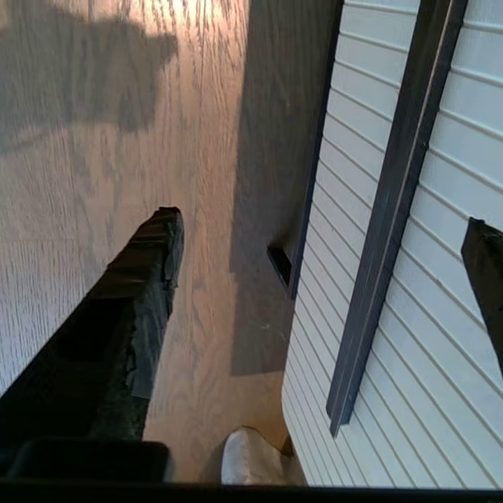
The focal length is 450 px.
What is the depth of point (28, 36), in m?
0.414
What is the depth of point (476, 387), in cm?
23.0
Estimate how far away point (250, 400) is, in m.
0.743
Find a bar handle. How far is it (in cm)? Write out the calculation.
Pixel: (394, 209)
Edges: (371, 211), (407, 220)
Size in pixels = sqrt((407 - 371)**2 + (220 - 211)**2) = 37 px
Physical size ~ 2.4 cm
Depth = focal length * physical size / size in pixels = 450 * 2.4 / 37 = 29.2 cm
